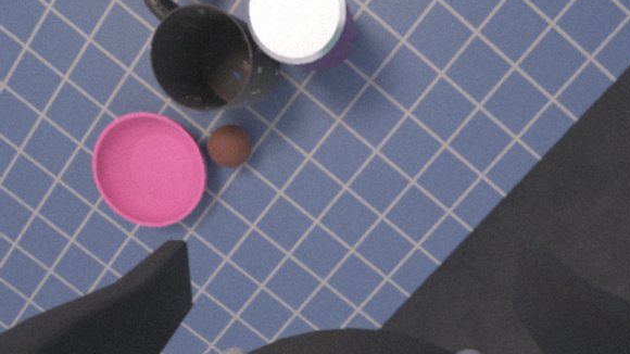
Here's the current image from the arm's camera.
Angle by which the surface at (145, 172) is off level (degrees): 0
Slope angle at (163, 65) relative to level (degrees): 90
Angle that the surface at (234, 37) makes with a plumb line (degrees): 90
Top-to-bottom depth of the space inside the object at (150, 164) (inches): 1.0
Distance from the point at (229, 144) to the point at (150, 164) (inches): 4.0
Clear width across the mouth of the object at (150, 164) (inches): 4.0
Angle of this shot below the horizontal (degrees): 76
